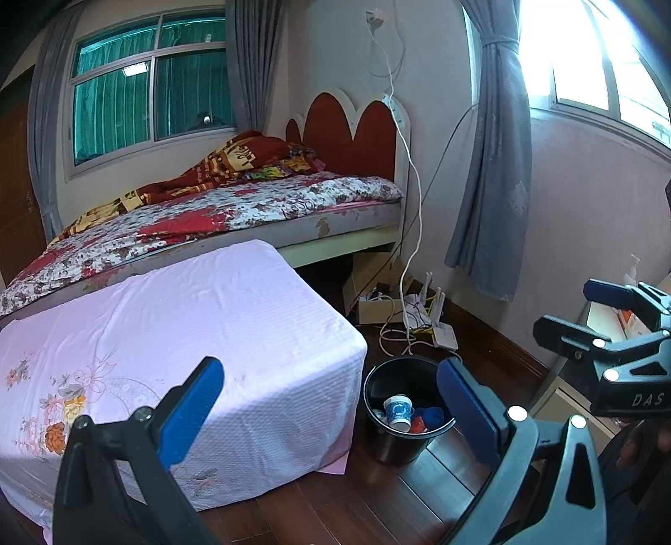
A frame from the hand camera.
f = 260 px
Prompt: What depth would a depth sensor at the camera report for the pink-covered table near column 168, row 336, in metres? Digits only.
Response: 0.407

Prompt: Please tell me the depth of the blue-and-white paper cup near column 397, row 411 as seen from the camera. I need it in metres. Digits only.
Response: 0.554

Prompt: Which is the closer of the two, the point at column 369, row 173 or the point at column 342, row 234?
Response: point at column 342, row 234

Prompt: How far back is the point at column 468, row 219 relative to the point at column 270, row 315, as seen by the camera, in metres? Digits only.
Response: 0.303

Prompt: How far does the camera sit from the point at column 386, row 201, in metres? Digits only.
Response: 1.098

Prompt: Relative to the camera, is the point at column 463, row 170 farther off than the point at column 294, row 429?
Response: yes

